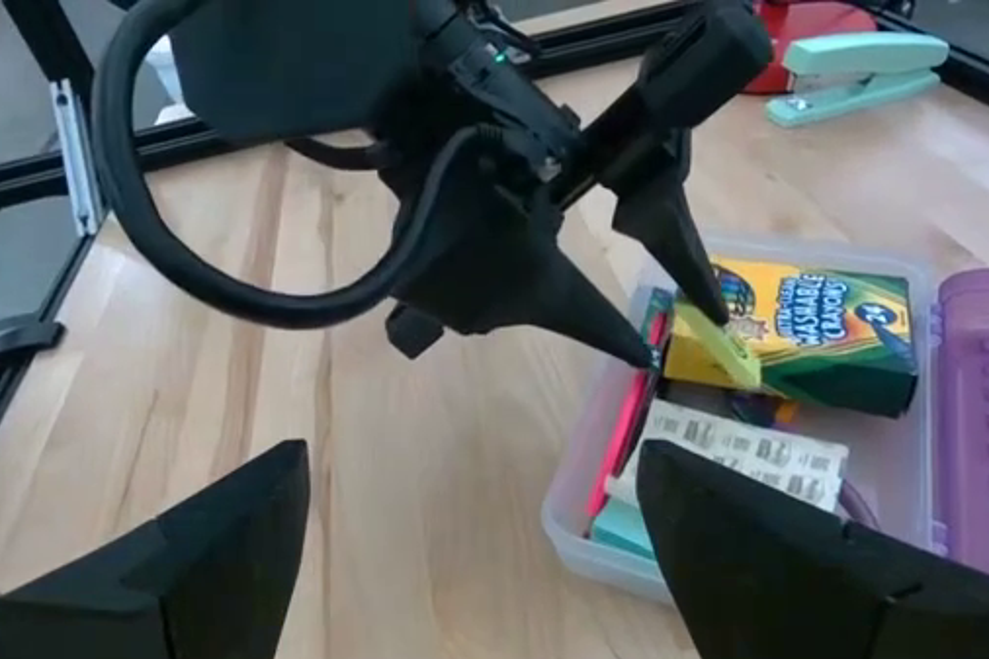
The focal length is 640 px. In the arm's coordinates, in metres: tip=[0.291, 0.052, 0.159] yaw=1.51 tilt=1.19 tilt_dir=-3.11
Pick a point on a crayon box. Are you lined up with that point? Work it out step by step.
Crayon box: pixel (810, 335)
Spot straight below the gripper: below the image
Gap right in the image ≈ 0.142 m
Gap up in the image ≈ 0.147 m
Image right, in the arm's axes = (cos(yaw), sin(yaw)) = (cos(1.51), sin(1.51)) = (0.061, 0.998)
Image up, in the arm's axes = (-sin(yaw), cos(yaw)) = (-0.998, 0.061)
Move = gap right × image right + gap up × image up = 0.142 × (0.061, 0.998) + 0.147 × (-0.998, 0.061) = (-0.138, 0.151) m
New position = tip + move = (0.291, 0.052) + (-0.138, 0.151) = (0.153, 0.203) m
Length of the move = √((-0.138)² + 0.151²) = 0.205 m
Lined up (within 0.02 m)? 0.205 ≥ 0.02, so no
